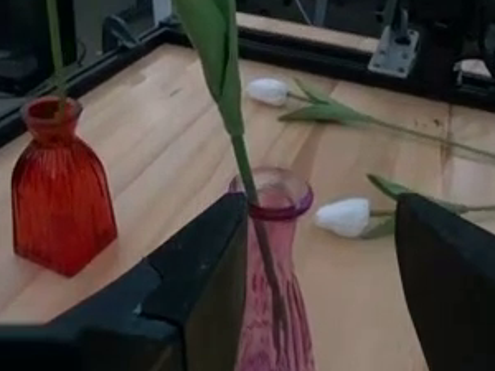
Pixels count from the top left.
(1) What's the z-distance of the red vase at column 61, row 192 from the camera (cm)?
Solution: Maybe 34.0 centimetres.
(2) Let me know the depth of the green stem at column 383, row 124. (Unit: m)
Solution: 0.588 metres from the camera.
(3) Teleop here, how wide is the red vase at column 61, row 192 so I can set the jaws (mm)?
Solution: About 59 millimetres across.
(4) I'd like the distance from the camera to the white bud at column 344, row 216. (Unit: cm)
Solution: Roughly 42.6 centimetres from the viewpoint.
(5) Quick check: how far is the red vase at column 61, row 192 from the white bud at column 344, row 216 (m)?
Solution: My estimate is 0.211 metres.
